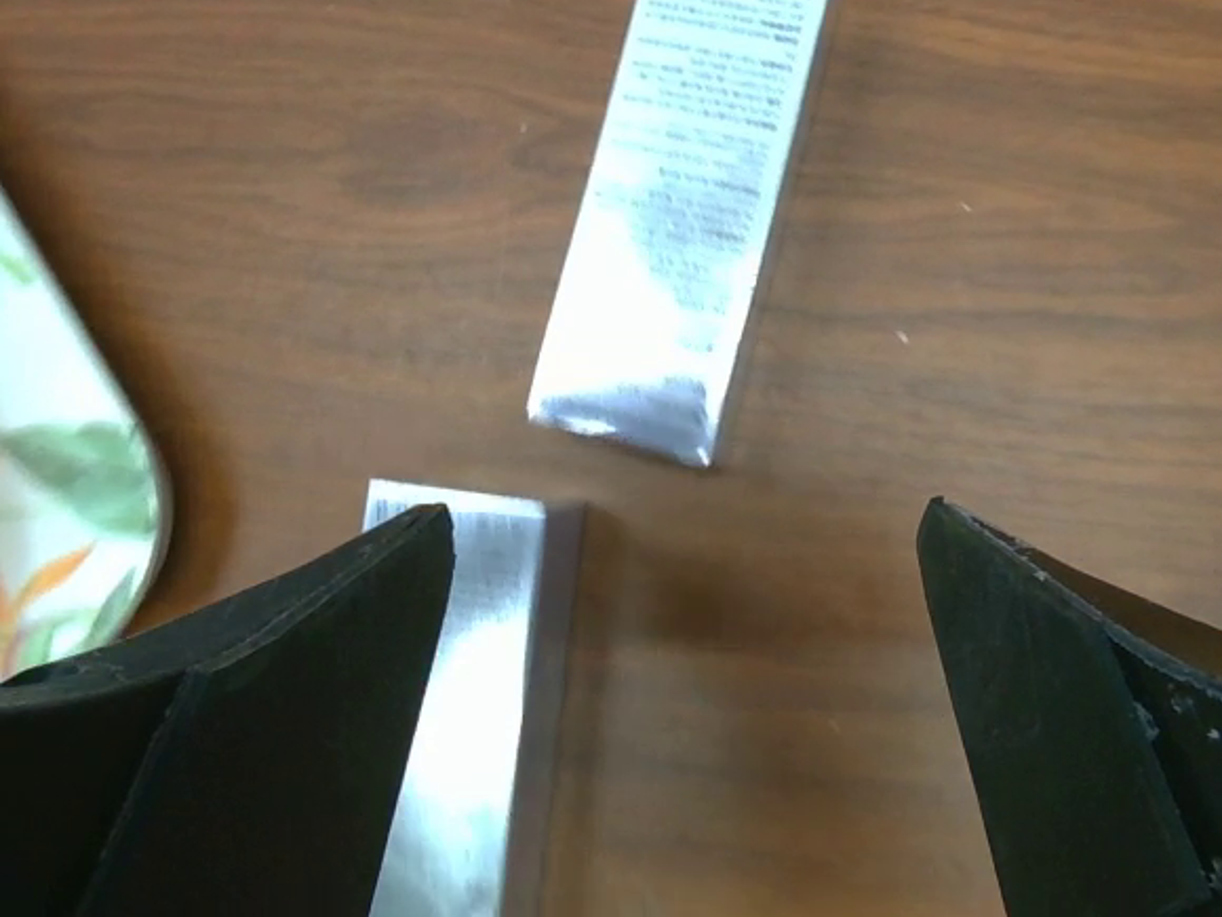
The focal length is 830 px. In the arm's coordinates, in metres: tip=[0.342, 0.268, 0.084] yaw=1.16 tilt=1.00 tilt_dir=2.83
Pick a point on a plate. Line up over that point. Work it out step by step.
Plate: at (81, 475)
Spot straight below the gripper: (724, 524)
Error right in the picture: about -0.184 m
Error up in the picture: about 0.012 m
Picture right, in the arm's axes = (cos(yaw), sin(yaw)) = (cos(1.16), sin(1.16)) = (0.399, 0.917)
Picture up, in the arm's axes = (-sin(yaw), cos(yaw)) = (-0.917, 0.399)
Move = error right * picture right + error up * picture up = -0.184 * (0.399, 0.917) + 0.012 * (-0.917, 0.399) = (-0.084, -0.164) m
New position = tip + move = (0.342, 0.268) + (-0.084, -0.164) = (0.258, 0.104) m
Length of the move = sqrt((-0.084)^2 + (-0.164)^2) = 0.184 m
Lined up already (within 0.02 m)? 0.184 >= 0.02, so no
